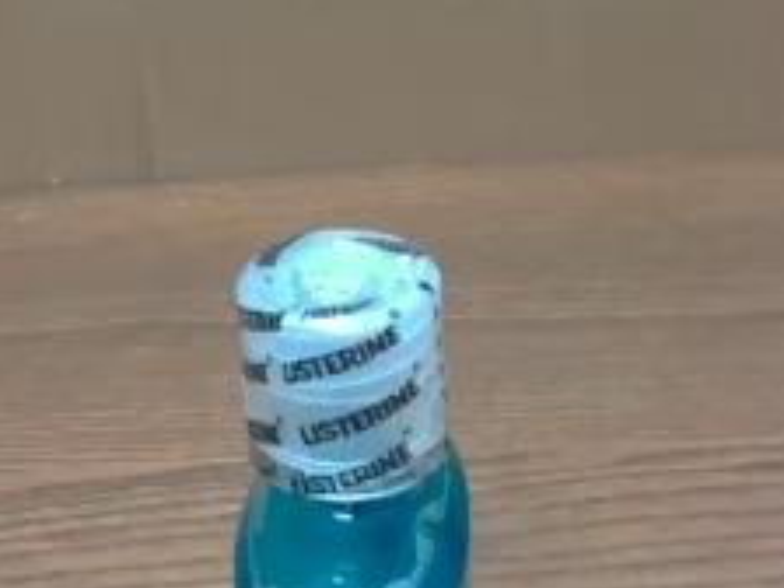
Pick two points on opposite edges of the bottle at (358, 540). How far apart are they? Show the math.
Physical size: about 3.6 cm
Endpoints: (239, 542), (466, 539)
Size in pixels = sqrt((466 - 239)^2 + (542 - 539)^2) = 227 px
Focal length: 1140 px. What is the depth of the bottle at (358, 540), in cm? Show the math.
Depth = focal length * physical size / size in pixels = 1140 * 3.6 / 227 = 18.1 cm
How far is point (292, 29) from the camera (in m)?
0.592
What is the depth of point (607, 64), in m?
0.588
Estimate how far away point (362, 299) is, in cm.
16.6
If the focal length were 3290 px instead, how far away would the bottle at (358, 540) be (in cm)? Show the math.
Depth = focal length * physical size / size in pixels = 3290 * 3.6 / 227 = 52.2 cm
